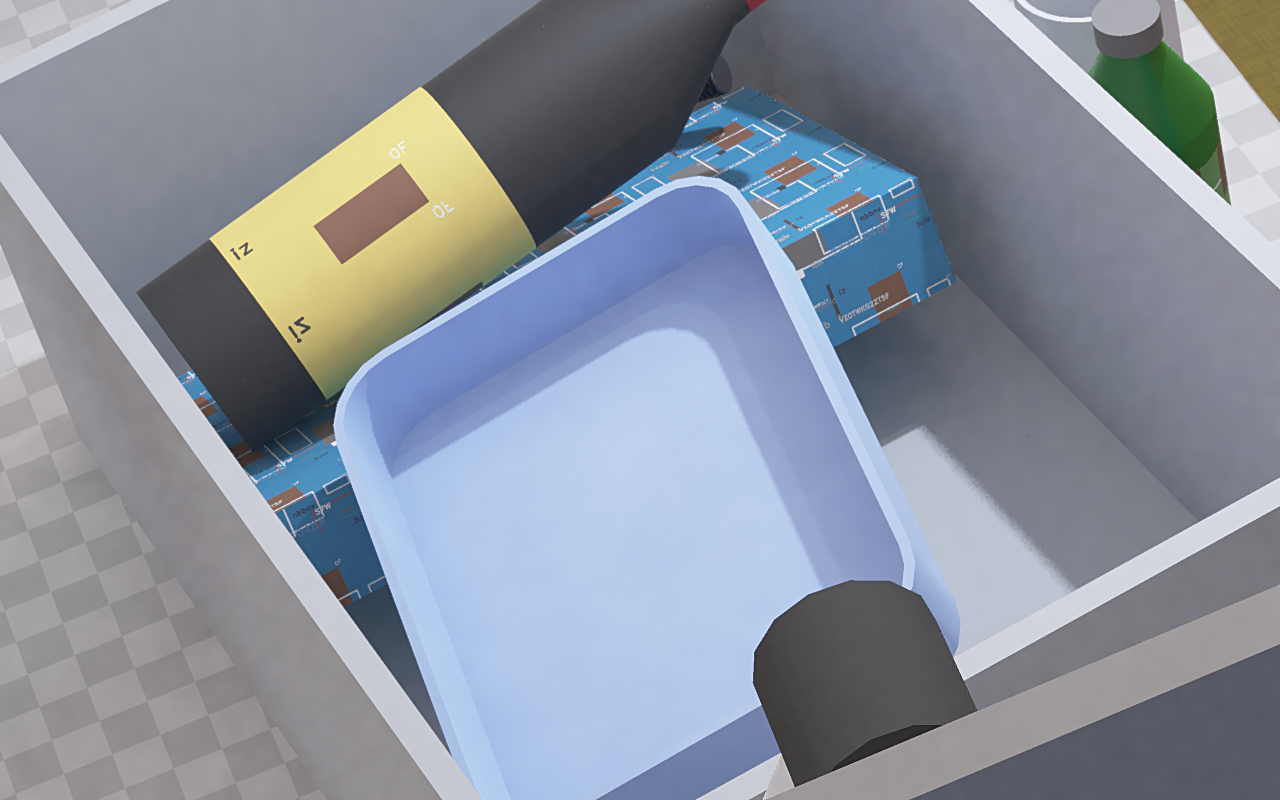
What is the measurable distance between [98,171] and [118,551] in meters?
0.180

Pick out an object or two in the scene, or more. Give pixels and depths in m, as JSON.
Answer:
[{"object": "tray", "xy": [621, 500], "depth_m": 1.876}]

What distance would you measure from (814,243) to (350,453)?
24.2 centimetres

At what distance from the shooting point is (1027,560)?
198.3 cm

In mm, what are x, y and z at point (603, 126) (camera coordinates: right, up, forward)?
(-16, 120, 1966)

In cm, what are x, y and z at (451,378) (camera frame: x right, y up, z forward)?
(-8.1, 0.9, 193.6)

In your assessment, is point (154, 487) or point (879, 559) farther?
point (154, 487)

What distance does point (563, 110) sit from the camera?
1961 mm

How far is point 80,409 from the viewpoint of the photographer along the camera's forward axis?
6.938ft

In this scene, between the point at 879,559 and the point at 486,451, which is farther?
the point at 486,451

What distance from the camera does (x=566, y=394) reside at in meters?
1.920

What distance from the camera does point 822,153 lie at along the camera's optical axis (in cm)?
206.8

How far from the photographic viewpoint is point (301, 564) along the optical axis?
176.0 centimetres

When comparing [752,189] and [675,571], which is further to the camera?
[752,189]

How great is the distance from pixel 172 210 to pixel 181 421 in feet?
0.964

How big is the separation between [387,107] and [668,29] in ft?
0.684

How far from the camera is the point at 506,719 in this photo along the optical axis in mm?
1841

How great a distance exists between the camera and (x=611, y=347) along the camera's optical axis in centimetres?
192.3
